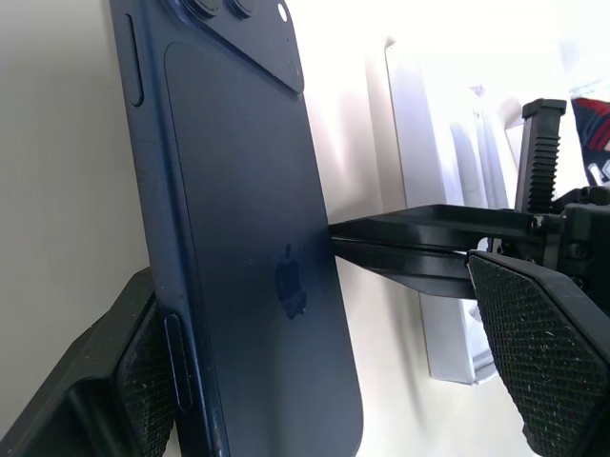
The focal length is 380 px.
> what is distance of pixel x=53, y=304 to the camera
[inches] Roughly is fine.
approximately 3 inches
> What distance separates pixel x=41, y=265 from the camera, in inches? Roughly is fine.
approximately 3 inches
> Let me know the depth of the phone at pixel x=243, y=248. [inches] Roughly is fine.
approximately 3 inches
> What's the distance from my viewpoint to pixel x=280, y=368, in inches? Roughly is fine.
approximately 4 inches
